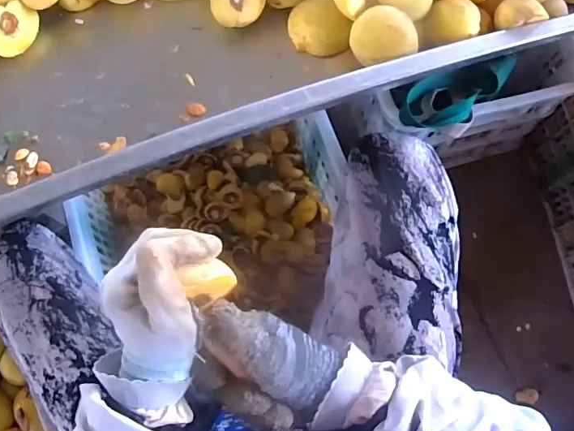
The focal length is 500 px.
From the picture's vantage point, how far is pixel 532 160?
83.7 centimetres

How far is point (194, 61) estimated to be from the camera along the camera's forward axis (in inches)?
19.06

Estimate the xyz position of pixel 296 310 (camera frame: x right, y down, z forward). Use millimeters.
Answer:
(12, 130, 677)

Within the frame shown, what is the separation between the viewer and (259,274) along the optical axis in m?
0.667

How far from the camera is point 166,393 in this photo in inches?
13.00

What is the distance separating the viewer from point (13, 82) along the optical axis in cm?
48.4

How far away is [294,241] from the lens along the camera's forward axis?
27.13 inches

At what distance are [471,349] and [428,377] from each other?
48.6 cm

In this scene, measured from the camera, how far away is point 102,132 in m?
0.460

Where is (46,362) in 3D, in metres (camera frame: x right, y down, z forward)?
(-0.235, 0.144, 0.428)

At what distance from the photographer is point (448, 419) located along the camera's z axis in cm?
33.4

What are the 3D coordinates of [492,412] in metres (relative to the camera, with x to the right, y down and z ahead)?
(0.155, 0.157, 0.342)

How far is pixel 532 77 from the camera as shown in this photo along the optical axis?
0.731 meters
